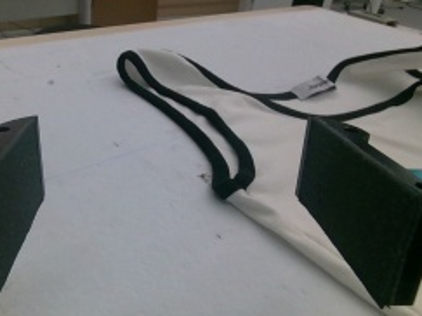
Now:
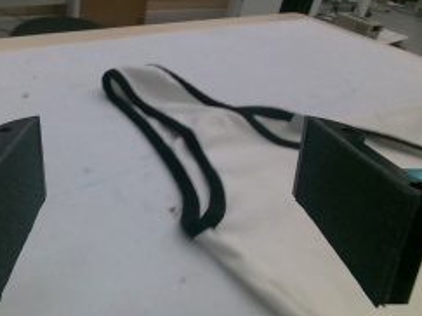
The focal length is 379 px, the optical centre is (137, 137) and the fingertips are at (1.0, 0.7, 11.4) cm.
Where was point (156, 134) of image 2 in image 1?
[178, 113]
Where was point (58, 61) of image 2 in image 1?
[79, 52]
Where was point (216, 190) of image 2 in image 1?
[244, 157]
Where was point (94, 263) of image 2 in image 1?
[130, 223]
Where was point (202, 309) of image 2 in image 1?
[240, 260]
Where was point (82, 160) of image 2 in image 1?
[110, 135]
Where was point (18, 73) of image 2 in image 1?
[42, 63]
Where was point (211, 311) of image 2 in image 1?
[249, 261]
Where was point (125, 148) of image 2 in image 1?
[151, 124]
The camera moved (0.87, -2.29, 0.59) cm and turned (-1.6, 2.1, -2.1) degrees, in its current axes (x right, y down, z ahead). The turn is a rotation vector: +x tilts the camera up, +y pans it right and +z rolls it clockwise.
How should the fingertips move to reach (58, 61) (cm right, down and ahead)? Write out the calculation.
Match in image 1: (79, 52)
Lens distortion: small
Corrected for the turn = (79, 52) rotated by (1.6, -2.1, 2.1) degrees = (68, 38)
Disparity in y = 38 - 61 = -23 px
Pixels from centre = 38 - 137 = -99 px
Depth = (focal length * move down - pixels from centre * move ahead) / disparity = (379 * (-2.29) - (-99) * 0.59) / (-23) = (-867.91 - (-58.41)) / (-23) = -809.5 / (-23) = 35.2 cm
Right of the camera = (x - centre x) * depth / focal length = (58 - 137) * 35.2 / 379 = -7.3 cm
Down from the camera = (y - centre y) * depth / focal length = (61 - 137) * 35.2 / 379 = -7.1 cm
Offset = (right, down, depth) - fingertips = (-7.3, -7.1, 35.2) - (1.0, 0.7, 11.4) = (-8.3, -7.8, 23.8) cm
Between the fingers? no
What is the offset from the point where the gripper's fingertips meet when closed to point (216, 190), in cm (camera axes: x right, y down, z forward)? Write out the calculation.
Match in image 1: (244, 157)
Lens distortion: small
Corrected for the turn = (244, 157) rotated by (1.6, -2.1, 2.1) degrees = (228, 150)
Disparity in y = 150 - 190 = -40 px
Pixels from centre = 150 - 137 = 13 px
Depth = (focal length * move down - pixels from centre * move ahead) / disparity = (379 * (-2.29) - 13 * 0.59) / (-40) = (-867.91 - 7.67) / (-40) = -875.58 / (-40) = 21.9 cm
Right of the camera = (x - centre x) * depth / focal length = (216 - 137) * 21.9 / 379 = 4.6 cm
Down from the camera = (y - centre y) * depth / focal length = (190 - 137) * 21.9 / 379 = 3.1 cm
Offset = (right, down, depth) - fingertips = (4.6, 3.1, 21.9) - (1.0, 0.7, 11.4) = (3.6, 2.4, 10.5) cm
Between the fingers? no
